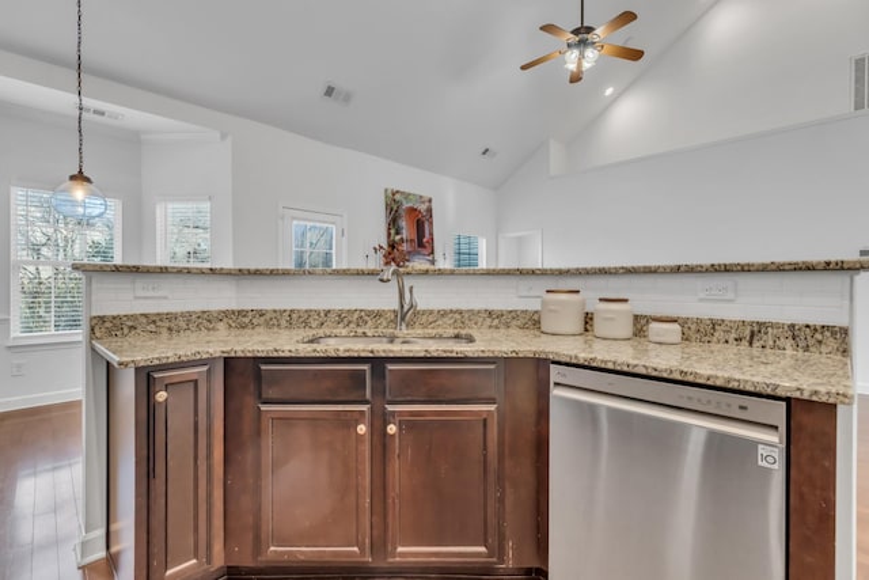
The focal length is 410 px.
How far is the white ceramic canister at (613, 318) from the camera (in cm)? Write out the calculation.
Endpoints: (613, 297), (613, 339)
Actual size ≈ 16.9 cm
Apparent size = 339 - 297 = 42 px
Distance from the camera = focal length × actual size / apparent size = 410 × 16.9 / 42 = 165.0 cm
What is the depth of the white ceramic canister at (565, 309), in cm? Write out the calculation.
Endpoints: (562, 289), (562, 335)
Actual size ≈ 19.9 cm
Apparent size = 335 - 289 = 46 px
Distance from the camera = focal length × actual size / apparent size = 410 × 19.9 / 46 = 177.4 cm
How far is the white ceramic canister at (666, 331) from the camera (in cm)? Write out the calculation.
Endpoints: (647, 330), (682, 330)
Actual size ≈ 12.9 cm
Apparent size = 682 - 647 = 35 px
Distance from the camera = focal length × actual size / apparent size = 410 × 12.9 / 35 = 151.1 cm
